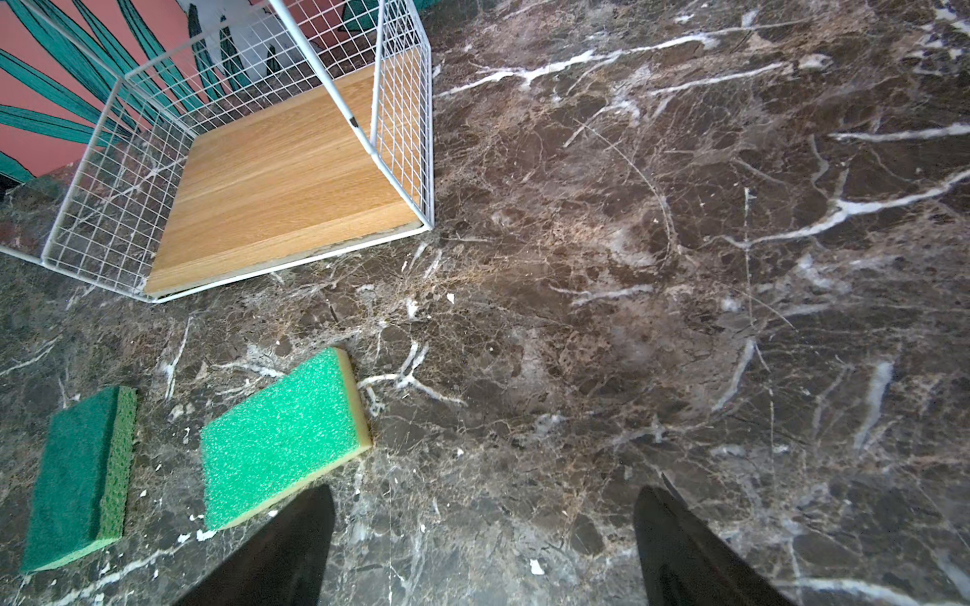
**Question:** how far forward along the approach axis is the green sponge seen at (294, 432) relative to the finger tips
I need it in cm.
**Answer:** 10.8 centimetres

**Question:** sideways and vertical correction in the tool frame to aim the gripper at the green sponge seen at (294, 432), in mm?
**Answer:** 121 millimetres left / 80 millimetres down

